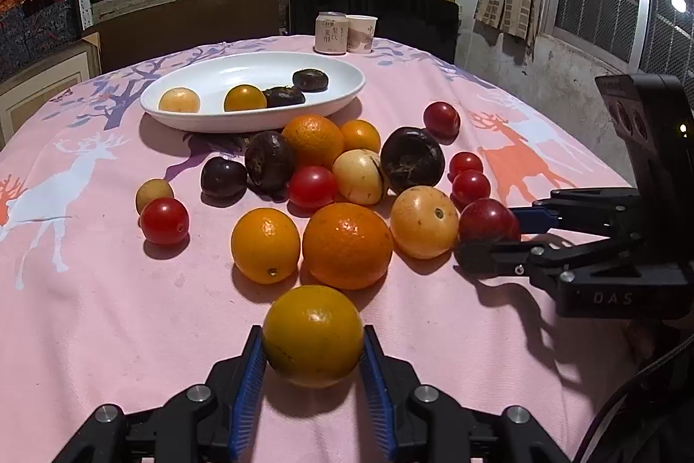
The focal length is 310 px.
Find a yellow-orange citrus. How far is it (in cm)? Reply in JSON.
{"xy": [312, 336], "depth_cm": 9.9}
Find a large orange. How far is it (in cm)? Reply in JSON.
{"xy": [348, 246], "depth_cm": 14.0}
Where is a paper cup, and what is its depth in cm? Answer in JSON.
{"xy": [362, 33], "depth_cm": 51.7}
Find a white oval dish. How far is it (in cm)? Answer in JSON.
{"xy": [341, 98], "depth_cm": 25.6}
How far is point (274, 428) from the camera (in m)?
0.111
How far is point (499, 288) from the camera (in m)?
0.159
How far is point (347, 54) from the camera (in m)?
0.545
